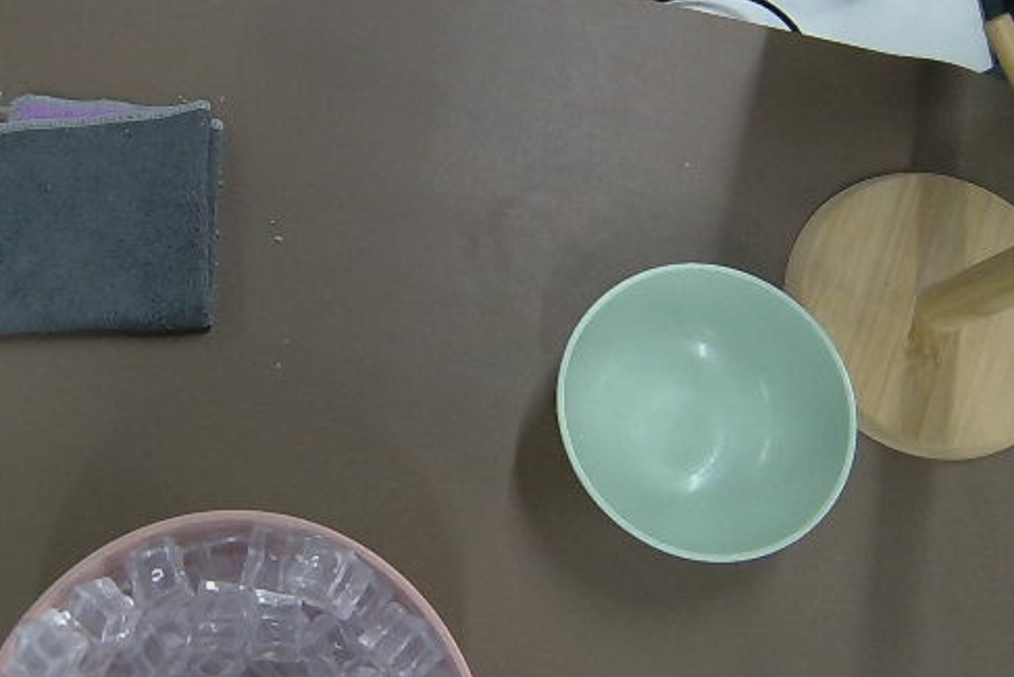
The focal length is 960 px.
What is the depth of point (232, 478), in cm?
47.9
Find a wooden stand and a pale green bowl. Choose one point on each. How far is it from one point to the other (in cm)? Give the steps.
Wooden stand: pixel (923, 273), depth: about 49.9 cm
Pale green bowl: pixel (706, 413), depth: about 47.9 cm
Gap in the image plane: about 13.8 cm
Depth gap = 49.9 - 47.9 = 2.0 cm
Straight-line distance = sqrt(gap in the image plane^2 + depth gap^2) = sqrt(13.8^2 + 2.0^2) = 13.9 cm
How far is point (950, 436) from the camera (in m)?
0.479
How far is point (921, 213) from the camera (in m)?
0.509
